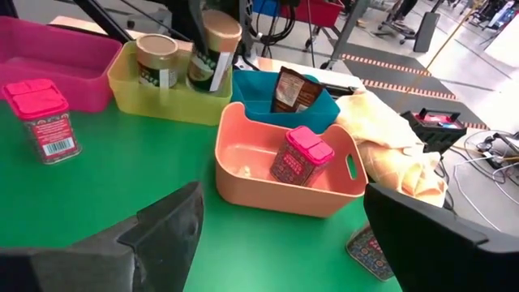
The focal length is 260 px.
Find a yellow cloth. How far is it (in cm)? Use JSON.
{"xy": [399, 165], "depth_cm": 44.2}
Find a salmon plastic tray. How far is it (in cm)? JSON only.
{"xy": [249, 139], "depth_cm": 43.5}
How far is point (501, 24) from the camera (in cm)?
488.0
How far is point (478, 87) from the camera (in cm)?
371.9
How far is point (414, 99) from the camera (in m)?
2.848
